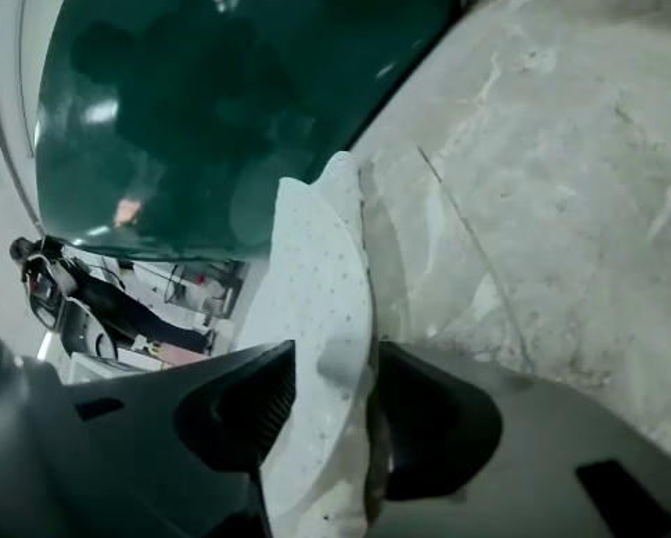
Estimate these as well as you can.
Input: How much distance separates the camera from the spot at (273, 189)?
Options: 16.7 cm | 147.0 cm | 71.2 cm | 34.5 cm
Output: 34.5 cm
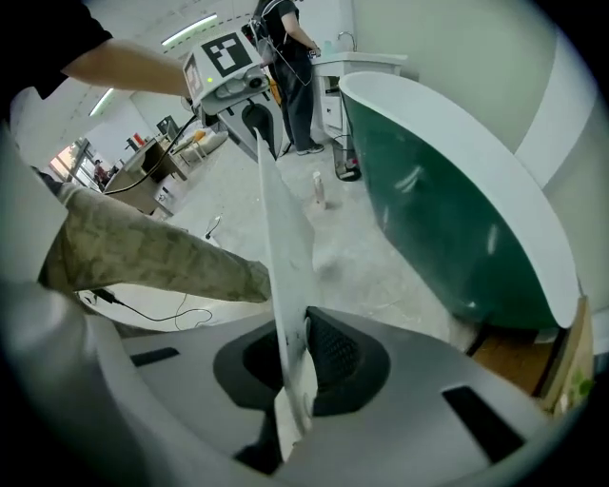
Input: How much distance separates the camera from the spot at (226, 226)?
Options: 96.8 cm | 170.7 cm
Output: 96.8 cm
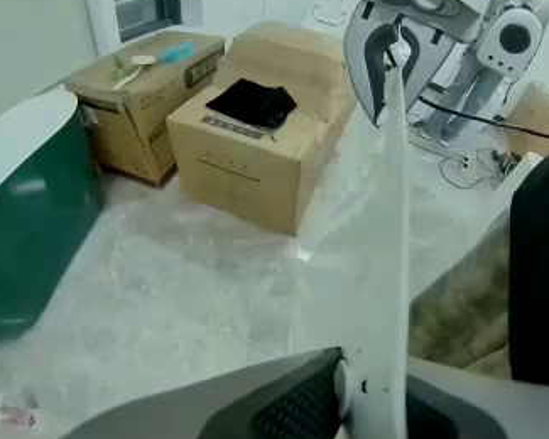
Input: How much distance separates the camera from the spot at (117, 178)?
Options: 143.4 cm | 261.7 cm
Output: 143.4 cm
